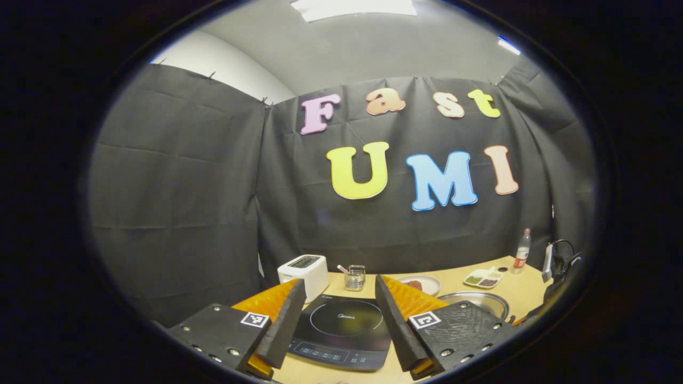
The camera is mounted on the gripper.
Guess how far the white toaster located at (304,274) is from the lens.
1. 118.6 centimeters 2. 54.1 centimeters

2.

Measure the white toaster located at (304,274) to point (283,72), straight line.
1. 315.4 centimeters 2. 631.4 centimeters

1.

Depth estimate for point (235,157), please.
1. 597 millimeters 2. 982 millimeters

2.

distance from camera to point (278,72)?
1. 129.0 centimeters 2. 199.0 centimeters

2.

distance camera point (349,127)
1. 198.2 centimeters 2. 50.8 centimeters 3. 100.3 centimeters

3.

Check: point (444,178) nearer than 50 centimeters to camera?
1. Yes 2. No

2.

